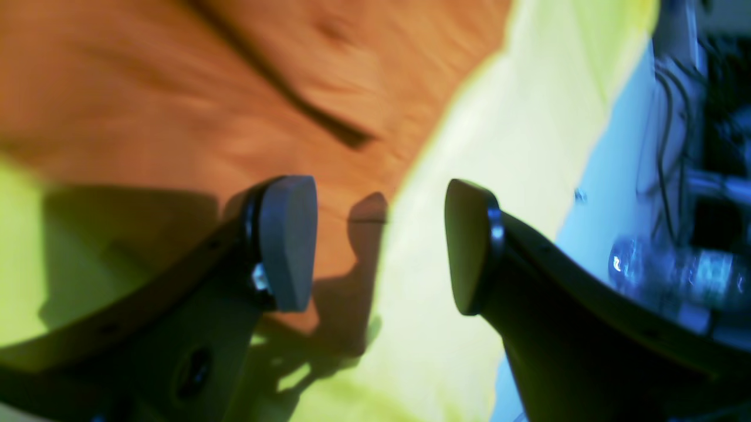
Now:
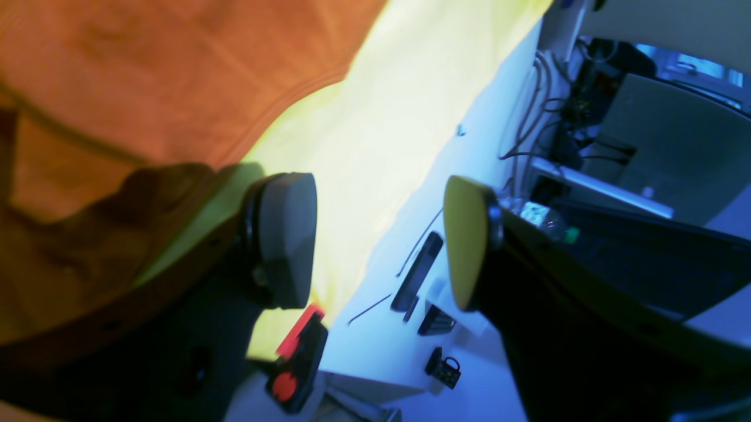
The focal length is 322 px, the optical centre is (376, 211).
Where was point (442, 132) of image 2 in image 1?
[559, 203]
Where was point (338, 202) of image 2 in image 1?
[443, 337]
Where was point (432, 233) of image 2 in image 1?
hidden
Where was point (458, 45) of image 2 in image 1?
[554, 110]
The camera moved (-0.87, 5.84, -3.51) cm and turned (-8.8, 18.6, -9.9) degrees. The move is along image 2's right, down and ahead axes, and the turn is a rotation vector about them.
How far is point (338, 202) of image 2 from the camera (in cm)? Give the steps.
Match in image 1: (443, 337)
Lens distortion: small
Corrected for the turn = (443, 337) rotated by (8.8, -18.6, 9.9) degrees = (320, 282)
Parallax in y = 282 - 202 = 80 px
Pixels from centre = 282 - 211 = 71 px
Depth = (focal length * move down - pixels from centre * move ahead) / parallax = (322 * 5.84 - 71 * (-3.51)) / 80 = (1880.48 - (-249.21)) / 80 = 2129.69 / 80 = 26.6 cm
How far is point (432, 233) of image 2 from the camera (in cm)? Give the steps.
Match in image 1: hidden, so can't triangulate
Estimated depth ~ 48.9 cm
